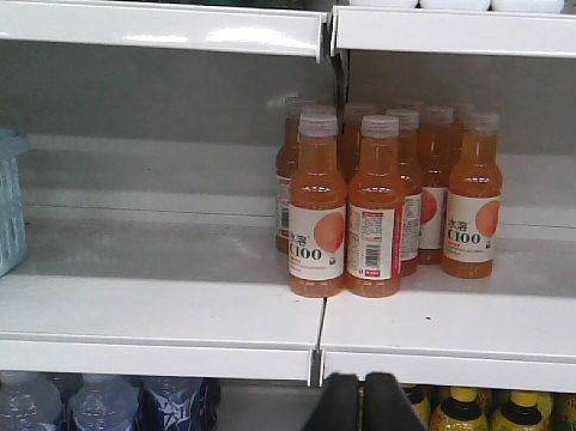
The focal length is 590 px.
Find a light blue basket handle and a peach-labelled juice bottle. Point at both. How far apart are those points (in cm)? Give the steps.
Light blue basket handle: pixel (1, 144), depth ≈ 62.9 cm
Peach-labelled juice bottle: pixel (377, 188), depth ≈ 63.0 cm
Offset across the image ≈ 39.7 cm
Depth offset = 63.0 − 62.9 = 0.1 cm
Distance = √(offset across the image² + depth offset²) = √(39.7² + 0.1²) = 39.7 cm
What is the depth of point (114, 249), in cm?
77.3
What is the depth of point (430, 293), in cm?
68.9
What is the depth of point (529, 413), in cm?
68.1
